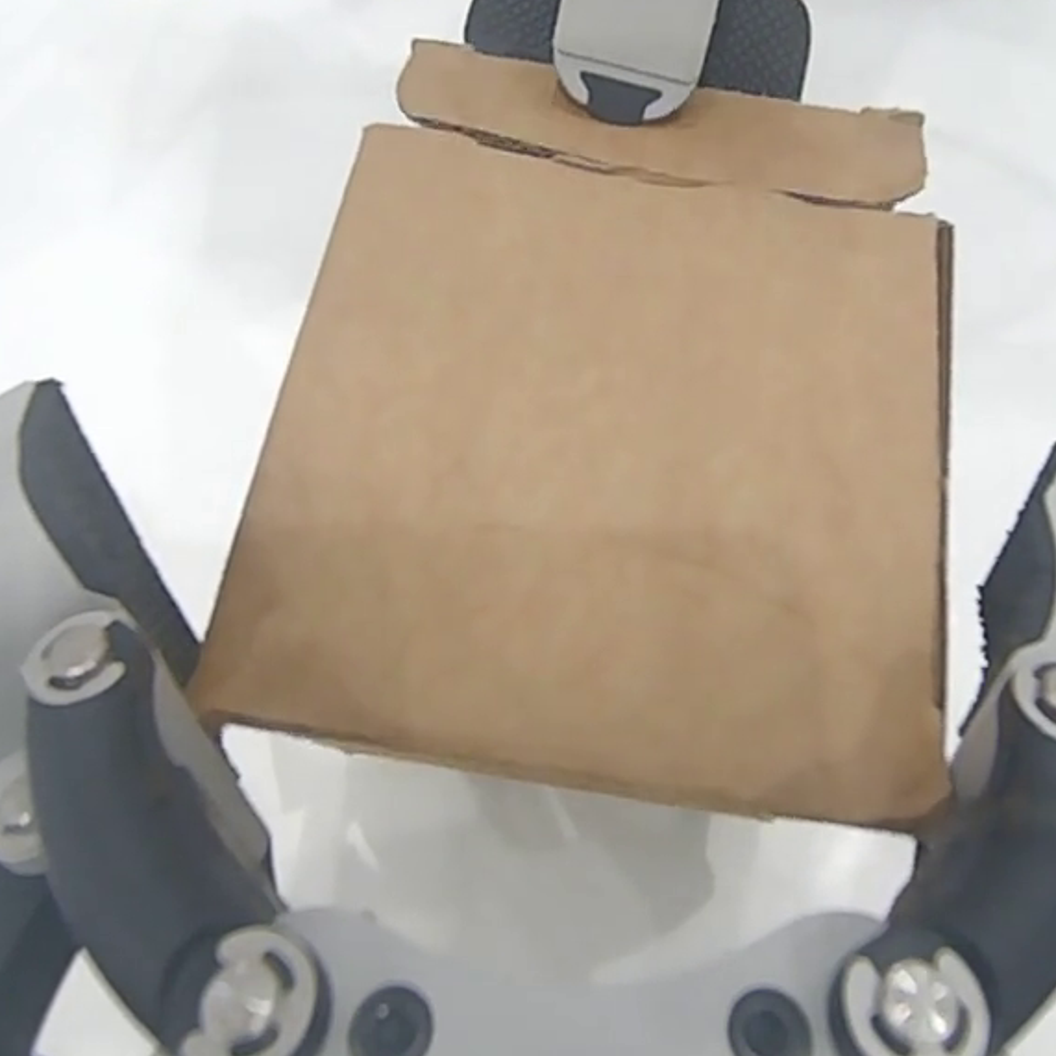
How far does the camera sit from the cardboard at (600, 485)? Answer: 4.4 inches
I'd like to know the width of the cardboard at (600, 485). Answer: 3.4 inches
